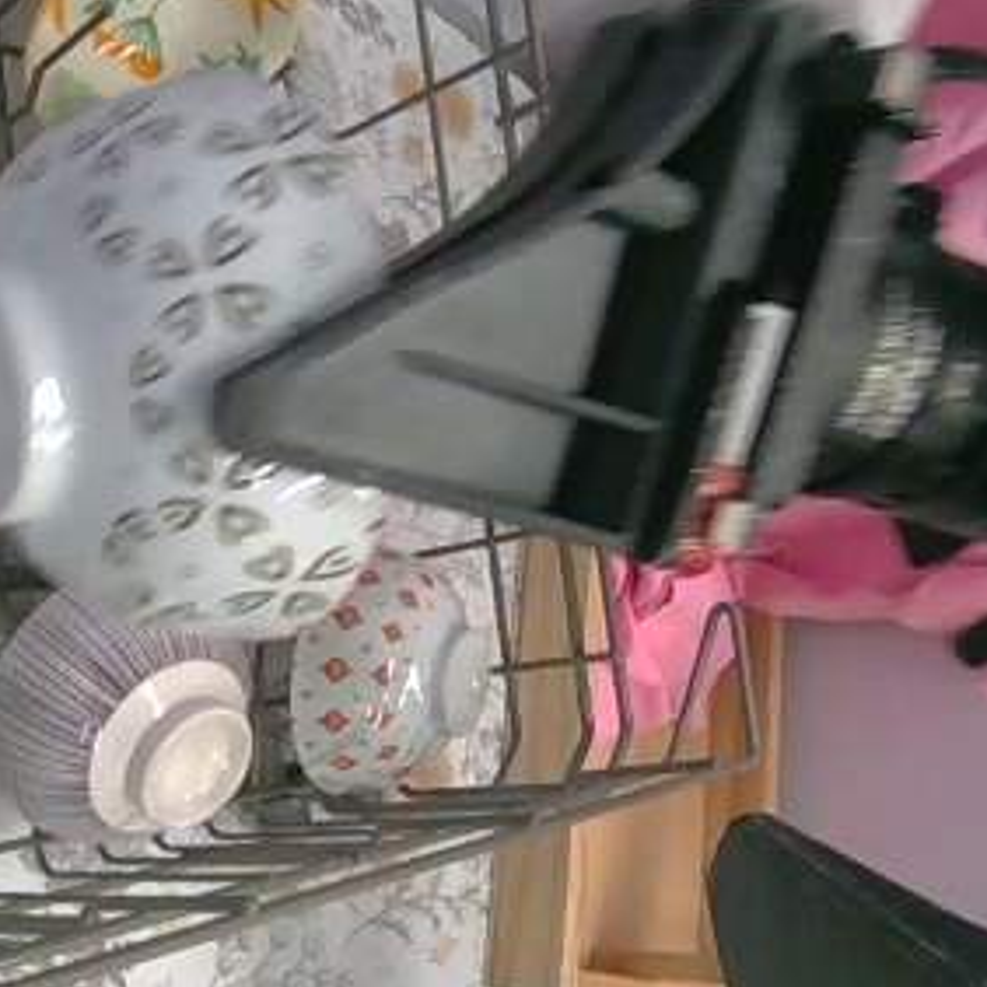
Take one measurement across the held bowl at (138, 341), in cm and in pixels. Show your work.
Real span: about 9.8 cm
Edge pixels: (155, 85), (155, 621)
Span in the image = 621 - 85 = 536 px
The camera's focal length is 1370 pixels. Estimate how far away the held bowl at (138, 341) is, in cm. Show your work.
Depth = focal length * real span / span in the image = 1370 * 9.8 / 536 = 25.0 cm
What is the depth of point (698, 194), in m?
0.240
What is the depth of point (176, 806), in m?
0.486
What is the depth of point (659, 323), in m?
0.246
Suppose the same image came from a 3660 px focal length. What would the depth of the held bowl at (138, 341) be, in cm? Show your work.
Depth = focal length * real span / span in the image = 3660 * 9.8 / 536 = 66.9 cm
